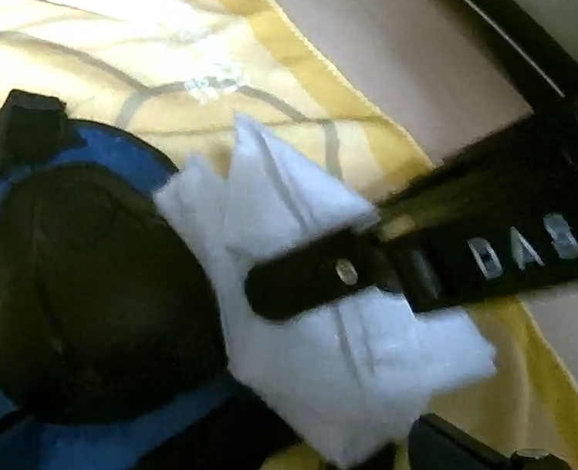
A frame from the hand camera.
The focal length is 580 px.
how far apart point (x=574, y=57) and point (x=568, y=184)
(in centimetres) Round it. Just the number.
23
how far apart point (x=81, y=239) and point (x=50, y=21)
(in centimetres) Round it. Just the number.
13
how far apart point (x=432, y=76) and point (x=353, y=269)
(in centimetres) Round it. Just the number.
19
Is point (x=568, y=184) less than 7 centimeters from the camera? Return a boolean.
False
